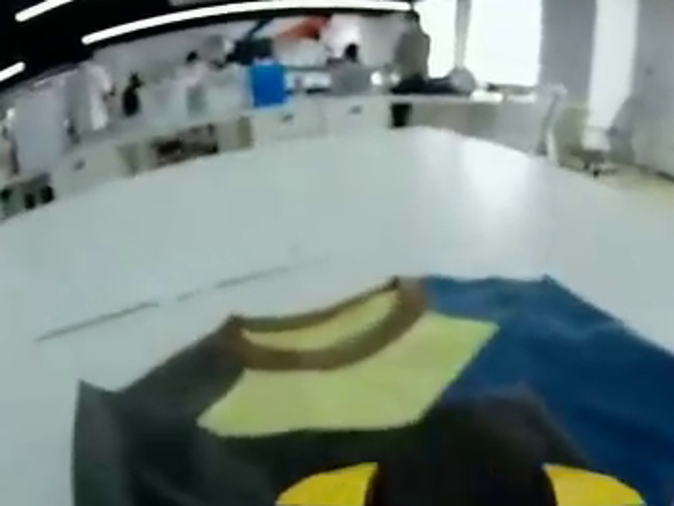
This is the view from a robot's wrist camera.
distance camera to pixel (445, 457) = 14.3cm
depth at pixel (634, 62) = 332.7cm
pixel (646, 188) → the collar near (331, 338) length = 411.7cm
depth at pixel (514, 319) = 23.0cm
